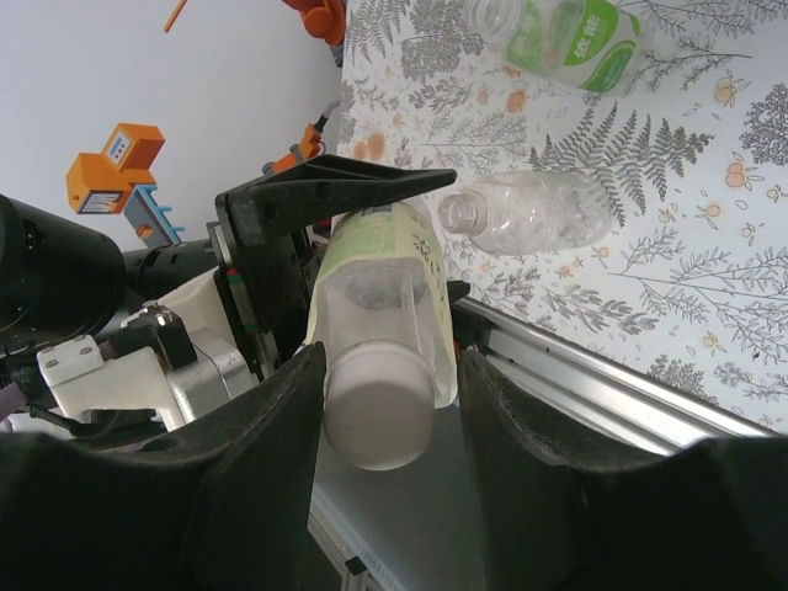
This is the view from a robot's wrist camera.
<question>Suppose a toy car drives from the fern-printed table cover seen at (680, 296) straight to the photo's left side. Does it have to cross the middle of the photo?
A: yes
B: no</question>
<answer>A</answer>
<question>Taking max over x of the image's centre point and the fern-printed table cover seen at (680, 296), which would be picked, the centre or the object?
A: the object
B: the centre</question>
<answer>A</answer>
